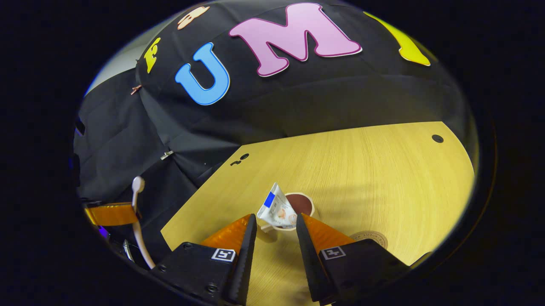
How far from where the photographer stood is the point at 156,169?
70.8cm

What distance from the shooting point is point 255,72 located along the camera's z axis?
1.320 feet

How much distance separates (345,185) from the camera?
0.907ft

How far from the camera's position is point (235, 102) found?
0.54m

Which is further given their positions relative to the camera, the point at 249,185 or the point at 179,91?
the point at 179,91

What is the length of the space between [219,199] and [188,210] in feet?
0.59

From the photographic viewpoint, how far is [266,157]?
1.809ft

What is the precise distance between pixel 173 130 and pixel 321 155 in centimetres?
93.0

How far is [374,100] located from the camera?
33.9cm

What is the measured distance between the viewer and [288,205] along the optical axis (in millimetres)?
165

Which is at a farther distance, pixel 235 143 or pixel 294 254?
pixel 235 143

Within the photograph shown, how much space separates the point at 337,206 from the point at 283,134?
456 millimetres

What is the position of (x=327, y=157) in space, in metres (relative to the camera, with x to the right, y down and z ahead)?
(0.166, 0.003, 0.392)

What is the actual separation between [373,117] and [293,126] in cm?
34.2

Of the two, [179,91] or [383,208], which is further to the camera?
[179,91]

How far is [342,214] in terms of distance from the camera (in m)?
0.22

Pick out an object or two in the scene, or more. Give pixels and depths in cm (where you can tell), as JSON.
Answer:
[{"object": "toothbrush", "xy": [141, 241]}, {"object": "round coaster", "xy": [371, 237]}, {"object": "cup", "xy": [303, 205], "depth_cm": 21.2}, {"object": "toothpaste tube", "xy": [276, 208], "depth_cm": 14.6}]

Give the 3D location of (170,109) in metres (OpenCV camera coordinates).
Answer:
(-0.652, -0.348, 0.640)
